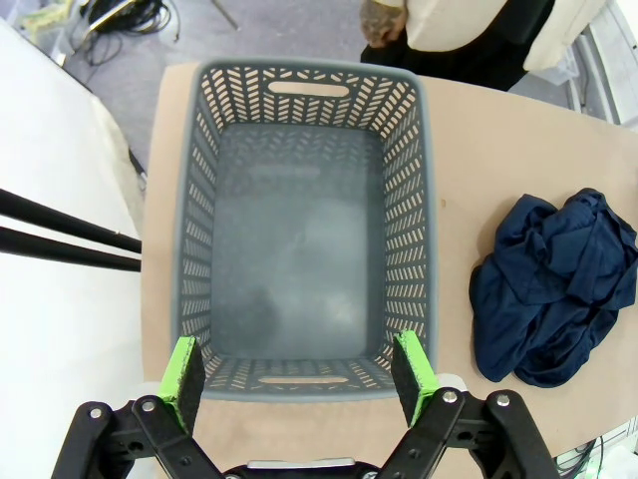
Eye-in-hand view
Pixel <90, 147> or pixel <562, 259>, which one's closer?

pixel <562, 259>

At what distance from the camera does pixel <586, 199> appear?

40.6 centimeters

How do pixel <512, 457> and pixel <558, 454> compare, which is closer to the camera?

pixel <512, 457>

